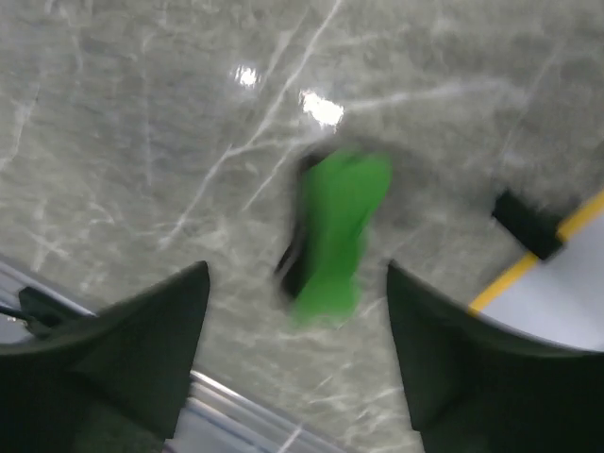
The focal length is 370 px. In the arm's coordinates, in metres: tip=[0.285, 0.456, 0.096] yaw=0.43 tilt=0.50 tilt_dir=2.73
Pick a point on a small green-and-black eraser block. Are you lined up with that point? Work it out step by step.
Small green-and-black eraser block: at (335, 231)
Going straight down, the gripper lands at: (302, 260)
Gap right in the image ≈ 0.008 m
Gap up in the image ≈ 0.006 m
Image right, in the arm's axes = (cos(yaw), sin(yaw)) = (cos(0.43), sin(0.43)) = (0.909, 0.417)
Image up, in the arm's axes = (-sin(yaw), cos(yaw)) = (-0.417, 0.909)
Move = gap right × image right + gap up × image up = 0.008 × (0.909, 0.417) + 0.006 × (-0.417, 0.909) = (0.005, 0.009) m
Target = tip + move = (0.285, 0.456) + (0.005, 0.009) = (0.290, 0.465) m
Length of the move = √(0.005² + 0.009²) = 0.010 m
Lined up (within 0.02 m)? 0.010 < 0.02, so yes
